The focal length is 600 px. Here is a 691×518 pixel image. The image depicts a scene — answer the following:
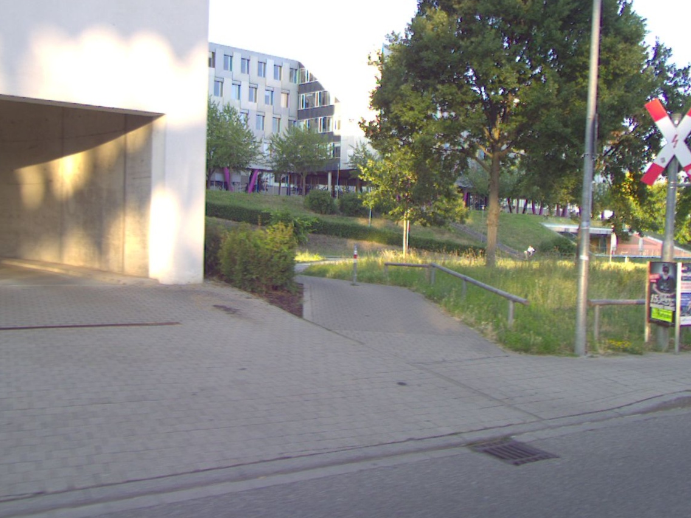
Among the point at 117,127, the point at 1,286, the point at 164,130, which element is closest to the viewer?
the point at 1,286

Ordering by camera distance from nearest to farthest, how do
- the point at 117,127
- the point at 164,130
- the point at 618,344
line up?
1. the point at 618,344
2. the point at 164,130
3. the point at 117,127

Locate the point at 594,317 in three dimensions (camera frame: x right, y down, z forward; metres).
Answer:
(4.43, 1.00, 11.35)

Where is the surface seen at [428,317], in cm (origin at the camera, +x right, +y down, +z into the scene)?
(135, 94, 1017)

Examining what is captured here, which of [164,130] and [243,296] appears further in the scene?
[164,130]

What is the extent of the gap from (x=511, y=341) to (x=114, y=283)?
7.47m

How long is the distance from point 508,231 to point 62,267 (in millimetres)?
70621

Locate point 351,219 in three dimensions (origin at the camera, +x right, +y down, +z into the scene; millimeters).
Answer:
(433, -3801, 59747)

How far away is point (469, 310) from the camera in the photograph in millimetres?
10563

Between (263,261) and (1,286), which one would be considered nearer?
(1,286)

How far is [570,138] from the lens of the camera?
18972 millimetres

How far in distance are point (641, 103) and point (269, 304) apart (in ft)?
21.3

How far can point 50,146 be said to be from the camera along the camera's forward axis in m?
14.4

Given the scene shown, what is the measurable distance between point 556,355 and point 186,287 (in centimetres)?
674

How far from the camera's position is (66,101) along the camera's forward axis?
11.6 meters

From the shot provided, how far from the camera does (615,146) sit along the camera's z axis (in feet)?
85.9

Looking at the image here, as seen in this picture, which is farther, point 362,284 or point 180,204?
point 362,284

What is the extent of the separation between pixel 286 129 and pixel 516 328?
68.7 m

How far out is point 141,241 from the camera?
12.8 m

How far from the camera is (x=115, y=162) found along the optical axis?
1326 centimetres

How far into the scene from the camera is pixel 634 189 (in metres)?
27.3

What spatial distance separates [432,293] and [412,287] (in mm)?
1256

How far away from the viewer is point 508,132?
65.5 feet
